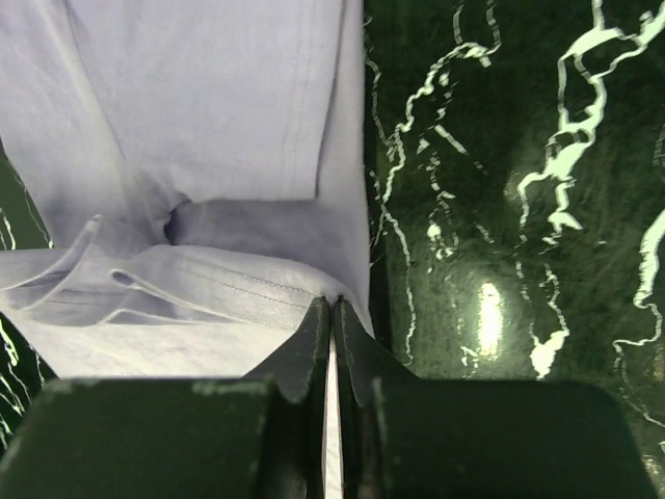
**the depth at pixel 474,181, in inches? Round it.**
7 in

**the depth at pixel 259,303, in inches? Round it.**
7 in

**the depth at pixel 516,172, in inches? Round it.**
7 in

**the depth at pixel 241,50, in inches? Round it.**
7 in

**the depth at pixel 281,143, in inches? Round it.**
8 in

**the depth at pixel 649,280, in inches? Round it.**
7 in

